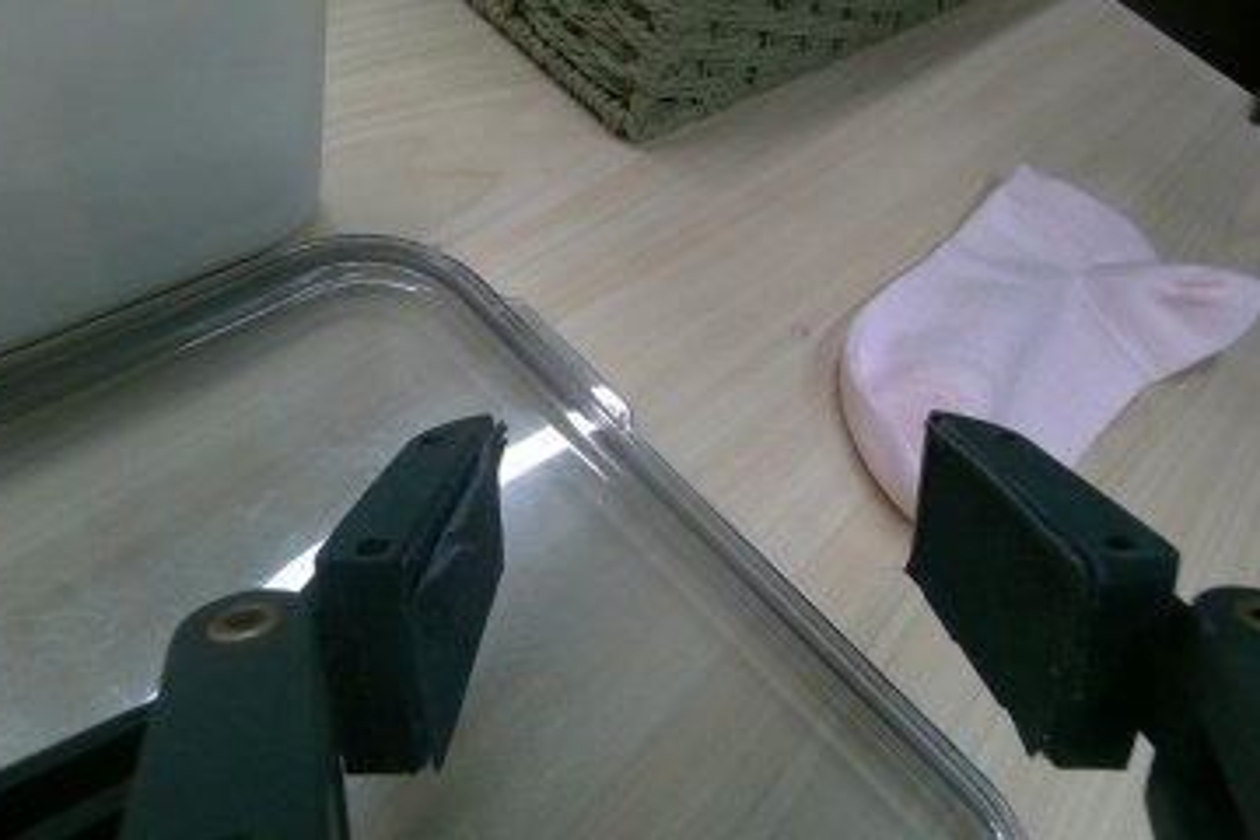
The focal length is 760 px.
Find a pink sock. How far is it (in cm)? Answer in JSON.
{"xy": [1041, 320], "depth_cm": 24.3}
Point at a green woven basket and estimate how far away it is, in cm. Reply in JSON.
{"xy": [659, 61], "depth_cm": 20.7}
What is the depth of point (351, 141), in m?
0.198
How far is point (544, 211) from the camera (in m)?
0.205
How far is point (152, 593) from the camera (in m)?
0.127
